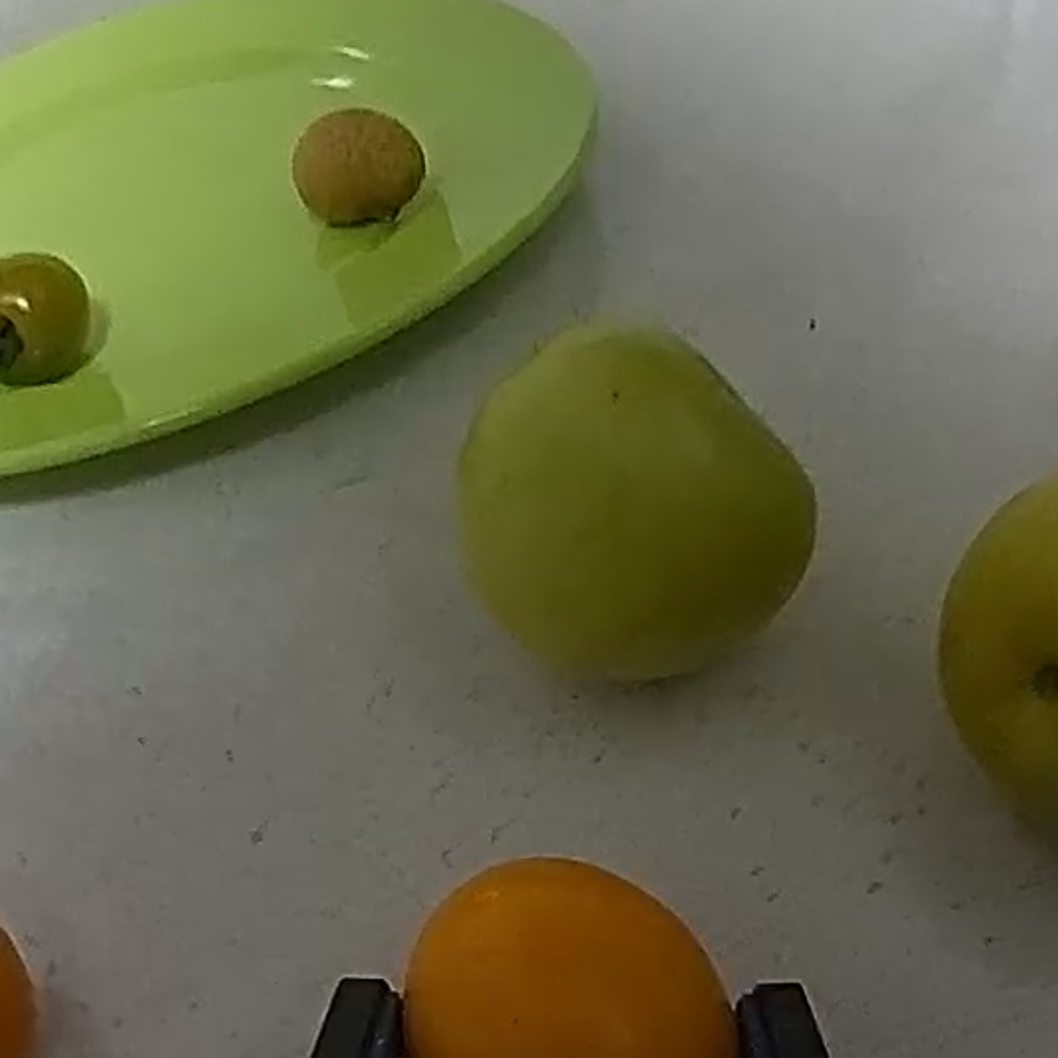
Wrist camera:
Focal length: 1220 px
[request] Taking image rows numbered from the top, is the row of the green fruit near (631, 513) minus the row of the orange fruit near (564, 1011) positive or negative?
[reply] negative
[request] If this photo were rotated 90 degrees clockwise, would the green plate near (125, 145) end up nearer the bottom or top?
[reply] top
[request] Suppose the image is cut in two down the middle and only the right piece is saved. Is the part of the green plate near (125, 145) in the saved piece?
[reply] no
